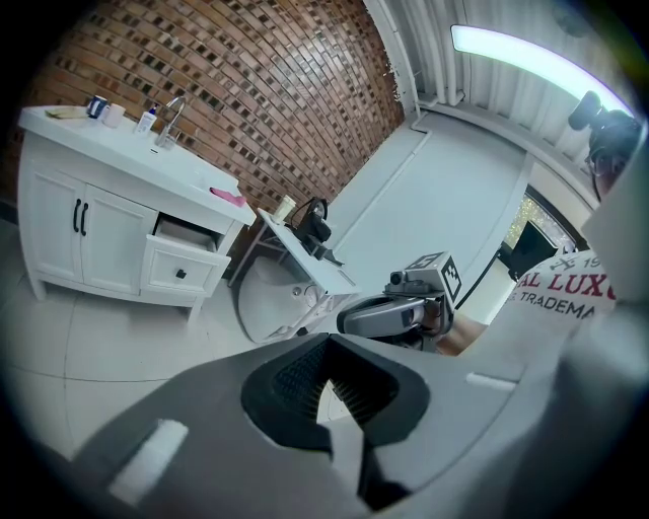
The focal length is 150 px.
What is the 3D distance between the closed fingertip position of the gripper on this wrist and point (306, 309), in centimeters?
77.1

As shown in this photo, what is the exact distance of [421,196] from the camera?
4.329 ft

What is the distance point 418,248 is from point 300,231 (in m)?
1.012

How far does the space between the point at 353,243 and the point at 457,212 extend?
41.48 inches

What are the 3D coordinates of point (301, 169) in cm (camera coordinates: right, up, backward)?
(-22.4, 78.1, -125.9)

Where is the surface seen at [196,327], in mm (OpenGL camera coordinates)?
(-788, -433, -708)

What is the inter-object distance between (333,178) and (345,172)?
0.188 m

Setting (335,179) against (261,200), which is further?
(335,179)

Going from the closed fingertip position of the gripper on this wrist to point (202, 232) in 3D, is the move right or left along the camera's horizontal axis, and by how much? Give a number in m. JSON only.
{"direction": "left", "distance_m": 0.579}

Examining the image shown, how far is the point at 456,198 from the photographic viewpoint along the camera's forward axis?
1.157m

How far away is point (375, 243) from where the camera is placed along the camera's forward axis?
4.595ft

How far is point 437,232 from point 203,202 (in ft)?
5.306

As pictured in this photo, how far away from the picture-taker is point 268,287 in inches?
38.10

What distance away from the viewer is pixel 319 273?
0.823 meters

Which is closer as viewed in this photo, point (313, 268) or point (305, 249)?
point (313, 268)

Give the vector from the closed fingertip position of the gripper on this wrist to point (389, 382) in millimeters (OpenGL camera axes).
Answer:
(20, -3, 56)

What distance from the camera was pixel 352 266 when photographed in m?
1.433

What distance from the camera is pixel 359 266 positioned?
1405 millimetres

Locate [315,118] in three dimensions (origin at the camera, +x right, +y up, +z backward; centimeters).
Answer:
(-9.0, 115.3, -101.3)

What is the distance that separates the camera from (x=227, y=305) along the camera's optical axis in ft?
3.399

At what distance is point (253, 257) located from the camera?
1338 millimetres

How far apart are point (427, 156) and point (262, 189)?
1.801 metres

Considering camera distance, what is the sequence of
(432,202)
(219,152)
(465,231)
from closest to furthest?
1. (219,152)
2. (465,231)
3. (432,202)

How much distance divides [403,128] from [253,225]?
2.312 metres

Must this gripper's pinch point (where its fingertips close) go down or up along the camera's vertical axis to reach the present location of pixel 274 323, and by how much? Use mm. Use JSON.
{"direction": "down", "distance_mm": 369}

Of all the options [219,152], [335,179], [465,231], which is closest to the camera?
[219,152]

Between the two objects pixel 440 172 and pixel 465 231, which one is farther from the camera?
pixel 440 172
